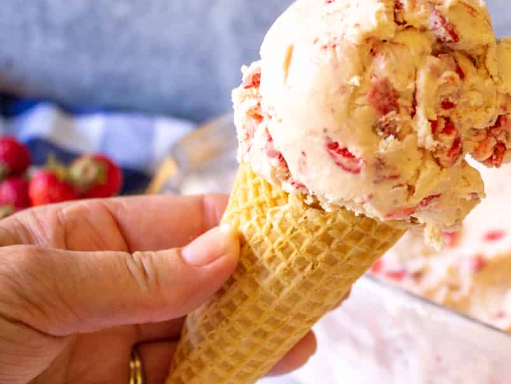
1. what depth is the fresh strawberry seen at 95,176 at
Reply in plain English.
The distance between the lens and the fresh strawberry seen at 95,176 is 60.6 cm.
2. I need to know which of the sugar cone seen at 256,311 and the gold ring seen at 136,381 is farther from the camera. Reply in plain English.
Of the two, the sugar cone seen at 256,311 and the gold ring seen at 136,381, the farther is the gold ring.
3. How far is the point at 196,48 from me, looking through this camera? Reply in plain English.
From the viewpoint of this photo, the point at 196,48 is 73.0 cm away.
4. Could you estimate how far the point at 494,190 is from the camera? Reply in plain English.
In camera coordinates, the point at 494,190 has a depth of 54.7 cm.
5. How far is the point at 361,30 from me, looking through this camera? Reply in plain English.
Along the camera's viewing axis, the point at 361,30 is 32.9 cm out.
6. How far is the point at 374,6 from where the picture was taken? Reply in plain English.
Relative to the camera, the point at 374,6 sits at a depth of 33.1 cm.
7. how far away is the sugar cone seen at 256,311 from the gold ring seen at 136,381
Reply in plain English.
The segment joining the gold ring seen at 136,381 and the sugar cone seen at 256,311 has a length of 8.2 cm.
